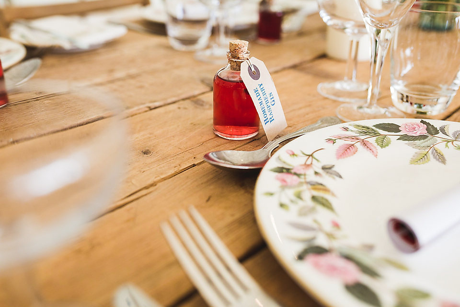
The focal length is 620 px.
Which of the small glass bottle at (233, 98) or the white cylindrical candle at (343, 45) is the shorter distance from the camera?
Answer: The small glass bottle.
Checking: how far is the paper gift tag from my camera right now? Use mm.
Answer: 544 mm.
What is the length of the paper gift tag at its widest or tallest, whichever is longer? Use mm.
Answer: 70 mm.
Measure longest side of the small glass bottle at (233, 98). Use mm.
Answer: 86 mm.
